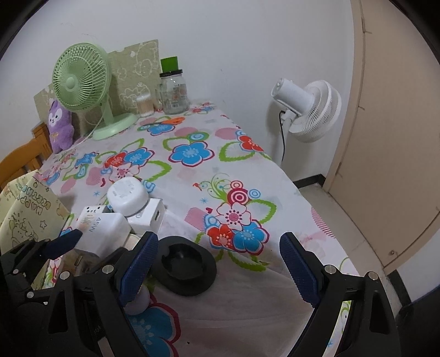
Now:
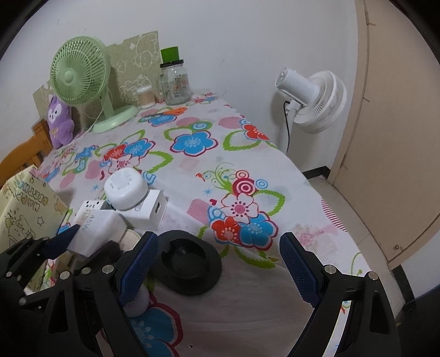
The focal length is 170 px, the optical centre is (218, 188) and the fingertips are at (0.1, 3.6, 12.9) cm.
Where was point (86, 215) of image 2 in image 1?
[88, 220]
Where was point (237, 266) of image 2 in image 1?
[230, 269]
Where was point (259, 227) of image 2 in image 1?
[251, 234]
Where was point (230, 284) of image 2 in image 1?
[225, 285]
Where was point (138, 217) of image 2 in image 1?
[139, 224]
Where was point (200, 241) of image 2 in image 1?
[197, 246]
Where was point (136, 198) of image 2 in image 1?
[137, 205]
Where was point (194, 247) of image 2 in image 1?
[192, 252]
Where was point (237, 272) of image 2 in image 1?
[231, 275]
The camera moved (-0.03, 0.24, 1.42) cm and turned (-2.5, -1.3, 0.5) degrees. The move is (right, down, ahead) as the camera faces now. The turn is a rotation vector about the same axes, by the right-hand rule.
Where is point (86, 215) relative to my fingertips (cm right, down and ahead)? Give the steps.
Match in image 1: (88, 220)
Lens distortion: too large to triangulate
Depth by eye ≈ 15.6 cm
Right of the camera ≈ -15.9 cm
Down from the camera ≈ 3.3 cm
Offset = (right, down, depth) - fingertips = (-15.9, 3.3, 15.6) - (0.1, 3.6, 12.9) = (-16.0, -0.3, 2.7) cm
Is that point where the fingertips would close? no
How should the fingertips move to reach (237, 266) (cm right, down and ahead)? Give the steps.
Match in image 1: (230, 269)
Lens distortion: small
Without the rotation = (230, 269) rotated by (2.5, 1.3, -0.5) degrees = (234, 260)
Parallax in y = 260 - 266 = -6 px, too small to triangulate
Depth by eye ≈ 13.2 cm
Right of the camera ≈ 1.6 cm
Down from the camera ≈ 6.6 cm
Offset = (right, down, depth) - fingertips = (1.6, 6.6, 13.2) - (0.1, 3.6, 12.9) = (1.5, 3.0, 0.3) cm
Is that point where the fingertips would close? no
